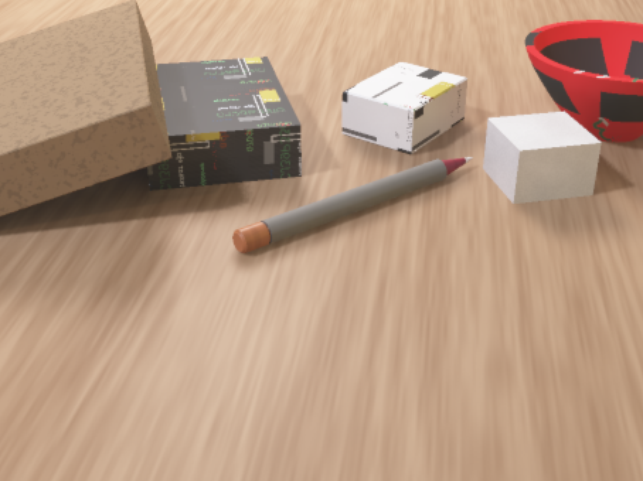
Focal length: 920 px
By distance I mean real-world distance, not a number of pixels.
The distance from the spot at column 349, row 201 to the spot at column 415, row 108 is 7 cm.
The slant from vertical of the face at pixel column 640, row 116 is 36 degrees.
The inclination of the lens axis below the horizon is 31 degrees.
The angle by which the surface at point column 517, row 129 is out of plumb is 90 degrees.
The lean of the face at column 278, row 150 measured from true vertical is 0 degrees.
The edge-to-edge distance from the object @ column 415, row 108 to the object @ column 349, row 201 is 2 cm.
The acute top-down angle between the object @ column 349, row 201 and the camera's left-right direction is 37 degrees.
